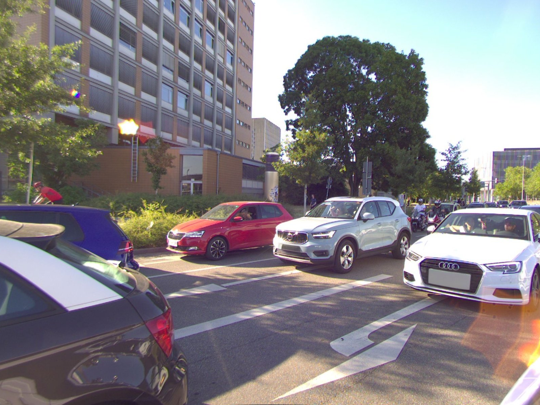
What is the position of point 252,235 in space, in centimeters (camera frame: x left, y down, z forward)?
(49, 87, 932)

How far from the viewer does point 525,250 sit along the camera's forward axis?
182 inches

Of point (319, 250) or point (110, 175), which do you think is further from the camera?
point (110, 175)

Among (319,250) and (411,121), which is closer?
(319,250)

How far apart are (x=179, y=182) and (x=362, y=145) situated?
56.6 ft

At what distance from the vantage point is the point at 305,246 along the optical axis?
694 centimetres

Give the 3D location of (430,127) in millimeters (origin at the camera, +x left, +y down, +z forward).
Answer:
(-16542, -7412, 34296)

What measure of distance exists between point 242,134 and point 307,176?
49155mm

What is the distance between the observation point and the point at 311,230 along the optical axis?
6924mm

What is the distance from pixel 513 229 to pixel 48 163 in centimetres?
2886

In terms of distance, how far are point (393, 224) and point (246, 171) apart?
26760 millimetres

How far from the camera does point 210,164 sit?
1091 inches

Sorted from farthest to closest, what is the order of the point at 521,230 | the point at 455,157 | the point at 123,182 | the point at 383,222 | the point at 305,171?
the point at 455,157 → the point at 123,182 → the point at 305,171 → the point at 383,222 → the point at 521,230

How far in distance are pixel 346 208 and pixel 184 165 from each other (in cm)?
2196

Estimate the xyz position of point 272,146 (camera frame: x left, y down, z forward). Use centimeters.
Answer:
(-23, -431, 2694)

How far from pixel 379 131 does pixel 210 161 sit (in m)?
17.4

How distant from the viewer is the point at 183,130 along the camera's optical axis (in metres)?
44.8

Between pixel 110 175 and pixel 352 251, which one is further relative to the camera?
pixel 110 175

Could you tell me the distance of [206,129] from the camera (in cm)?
5048

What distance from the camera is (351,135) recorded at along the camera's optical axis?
33440mm

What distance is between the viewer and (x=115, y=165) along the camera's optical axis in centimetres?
2912

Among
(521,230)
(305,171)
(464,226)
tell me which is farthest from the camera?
(305,171)

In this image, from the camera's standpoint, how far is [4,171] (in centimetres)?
2885
